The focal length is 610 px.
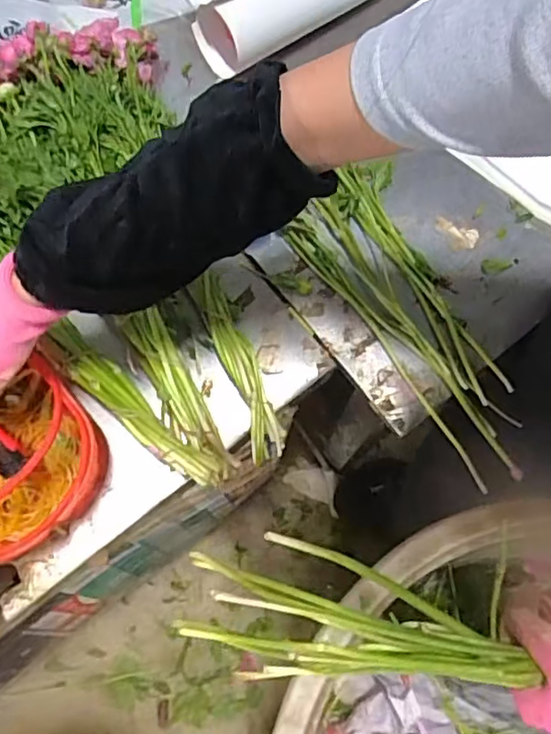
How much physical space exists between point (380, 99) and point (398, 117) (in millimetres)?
13

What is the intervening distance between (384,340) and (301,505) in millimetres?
764

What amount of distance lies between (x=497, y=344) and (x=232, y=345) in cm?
26.6

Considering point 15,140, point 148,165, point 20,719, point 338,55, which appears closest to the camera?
point 338,55

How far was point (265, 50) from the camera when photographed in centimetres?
68.7

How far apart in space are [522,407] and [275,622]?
0.852 m

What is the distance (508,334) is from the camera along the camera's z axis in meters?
0.614

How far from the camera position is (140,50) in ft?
2.178

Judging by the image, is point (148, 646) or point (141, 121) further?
point (148, 646)

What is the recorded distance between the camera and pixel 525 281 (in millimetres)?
622

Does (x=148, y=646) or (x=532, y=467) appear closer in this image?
(x=532, y=467)

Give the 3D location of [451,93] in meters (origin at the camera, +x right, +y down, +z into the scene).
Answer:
(0.081, -0.126, 0.264)

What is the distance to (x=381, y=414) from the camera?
0.595 metres

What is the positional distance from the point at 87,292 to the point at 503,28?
11.15 inches

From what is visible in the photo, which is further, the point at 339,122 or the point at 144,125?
the point at 144,125

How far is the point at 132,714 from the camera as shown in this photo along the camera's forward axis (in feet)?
3.968

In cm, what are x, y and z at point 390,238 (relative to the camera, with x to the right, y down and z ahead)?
(12.2, -13.7, 63.0)

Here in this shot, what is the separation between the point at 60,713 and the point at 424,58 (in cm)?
129.7

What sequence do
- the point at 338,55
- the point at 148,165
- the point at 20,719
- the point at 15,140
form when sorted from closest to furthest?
1. the point at 338,55
2. the point at 148,165
3. the point at 15,140
4. the point at 20,719

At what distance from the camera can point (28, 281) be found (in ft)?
1.243

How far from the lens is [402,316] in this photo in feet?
1.952

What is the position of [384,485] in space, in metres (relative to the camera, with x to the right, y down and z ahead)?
(0.222, 0.233, 1.280)

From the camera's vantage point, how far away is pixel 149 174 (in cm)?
34.4
